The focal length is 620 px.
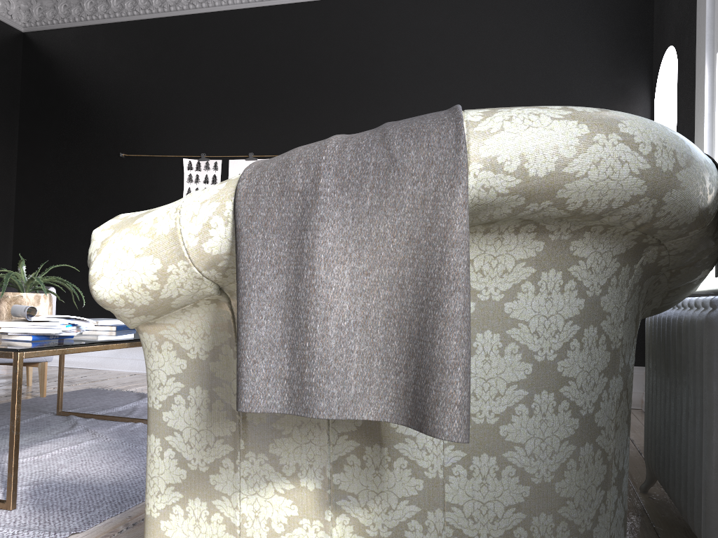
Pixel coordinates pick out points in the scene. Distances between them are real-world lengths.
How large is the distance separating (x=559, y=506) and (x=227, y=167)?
5.20m

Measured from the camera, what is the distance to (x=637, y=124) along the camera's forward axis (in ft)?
3.43

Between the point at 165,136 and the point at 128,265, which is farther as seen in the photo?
the point at 165,136

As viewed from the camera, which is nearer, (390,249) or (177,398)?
(390,249)

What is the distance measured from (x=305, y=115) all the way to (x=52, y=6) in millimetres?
3106

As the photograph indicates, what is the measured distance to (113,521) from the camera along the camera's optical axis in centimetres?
210

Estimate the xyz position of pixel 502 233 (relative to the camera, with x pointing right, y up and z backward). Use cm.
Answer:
(26, 9, -115)

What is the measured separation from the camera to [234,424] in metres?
1.30

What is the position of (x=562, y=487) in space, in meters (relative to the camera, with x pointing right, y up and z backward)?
(0.40, -0.41, -1.22)

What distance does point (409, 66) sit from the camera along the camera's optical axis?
215 inches

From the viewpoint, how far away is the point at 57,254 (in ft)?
21.0

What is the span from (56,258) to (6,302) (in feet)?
12.5

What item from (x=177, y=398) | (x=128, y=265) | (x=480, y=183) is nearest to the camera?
(x=480, y=183)

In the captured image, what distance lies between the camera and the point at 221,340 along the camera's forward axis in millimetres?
1294

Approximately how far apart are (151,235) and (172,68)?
5578 millimetres

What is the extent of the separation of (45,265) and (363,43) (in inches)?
155

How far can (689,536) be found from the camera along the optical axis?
83.8 inches

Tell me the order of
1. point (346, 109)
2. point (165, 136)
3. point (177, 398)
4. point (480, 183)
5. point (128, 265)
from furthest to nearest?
point (165, 136) > point (346, 109) > point (177, 398) > point (128, 265) > point (480, 183)

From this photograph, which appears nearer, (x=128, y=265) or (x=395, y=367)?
(x=395, y=367)

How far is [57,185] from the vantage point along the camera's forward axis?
6.45 meters

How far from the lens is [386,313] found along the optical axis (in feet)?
3.35

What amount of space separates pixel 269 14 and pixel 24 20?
2808mm

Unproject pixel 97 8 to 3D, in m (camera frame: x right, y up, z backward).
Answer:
(-2.66, 2.78, -6.32)
